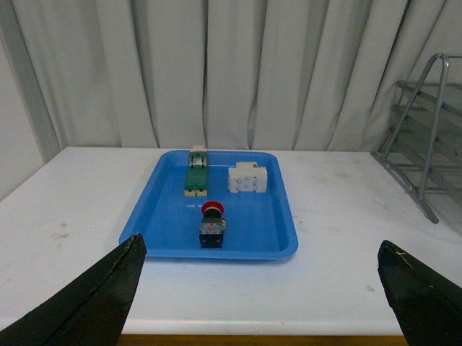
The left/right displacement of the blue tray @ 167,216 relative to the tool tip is 12.2 centimetres left.
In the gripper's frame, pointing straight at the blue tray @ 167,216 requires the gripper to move down.
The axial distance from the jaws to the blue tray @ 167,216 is 34.0 centimetres.
